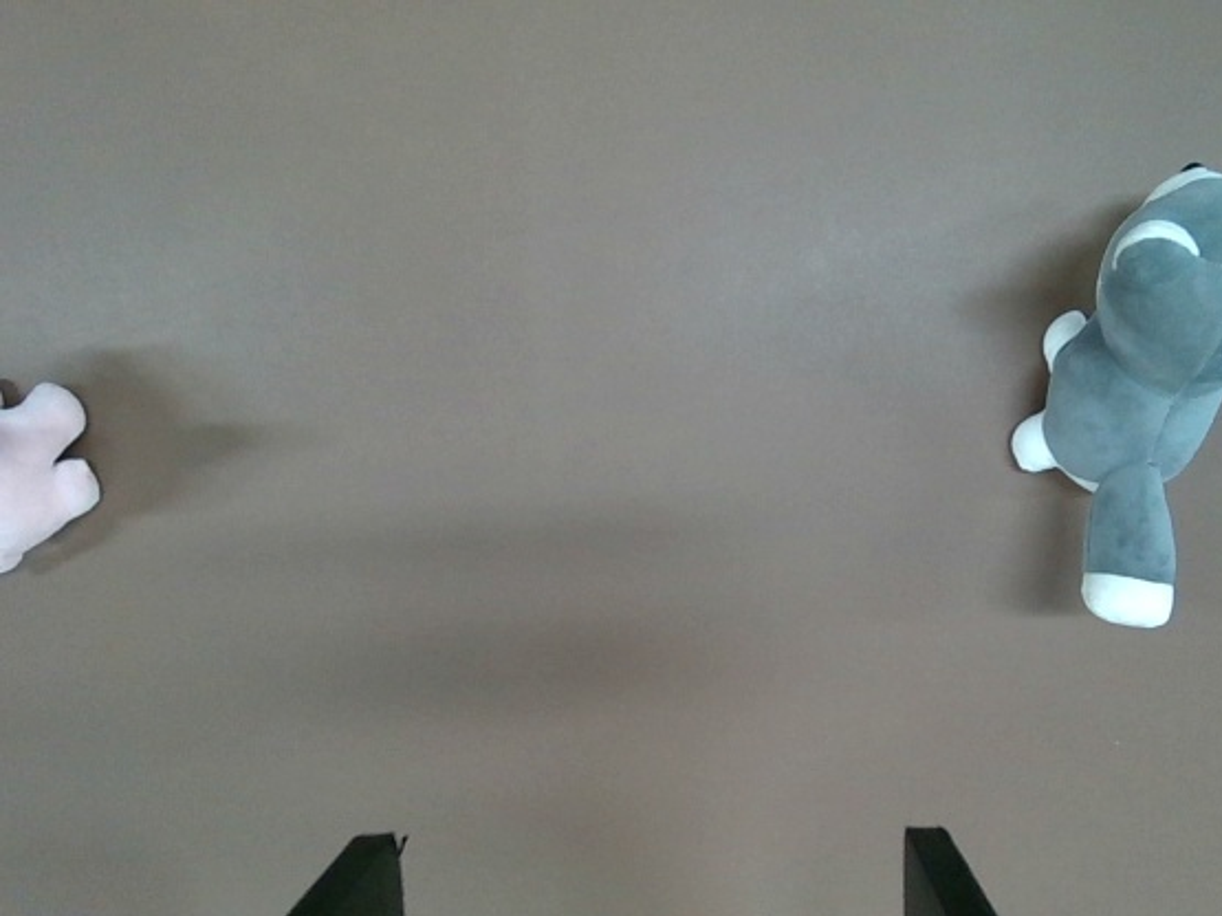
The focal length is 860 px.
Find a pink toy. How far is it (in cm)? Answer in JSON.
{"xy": [47, 494], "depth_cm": 58.8}
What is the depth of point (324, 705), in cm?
65.5
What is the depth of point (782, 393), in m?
0.605
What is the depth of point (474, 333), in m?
0.601
